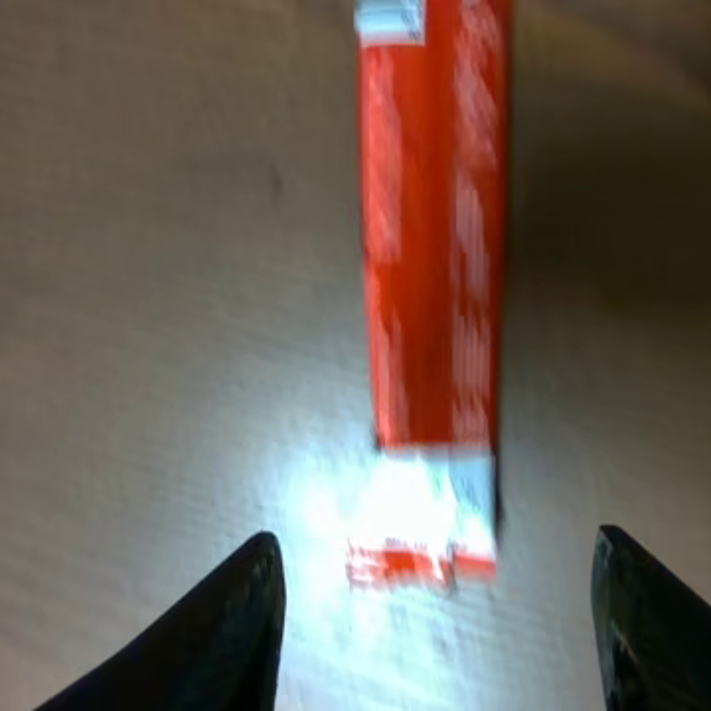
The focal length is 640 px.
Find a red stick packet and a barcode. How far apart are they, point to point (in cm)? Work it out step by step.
Red stick packet: pixel (435, 42), depth ≈ 12.6 cm
Barcode: pixel (395, 30), depth ≈ 12.6 cm
Gap in the image plane ≈ 0.8 cm
Depth gap = 12.6 - 12.6 = 0.0 cm
Distance = √(gap in the image plane² + depth gap²) = √(0.8² + 0.0²) = 0.8 cm
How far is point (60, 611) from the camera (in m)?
0.169
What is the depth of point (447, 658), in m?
0.156
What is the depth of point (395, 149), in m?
0.128
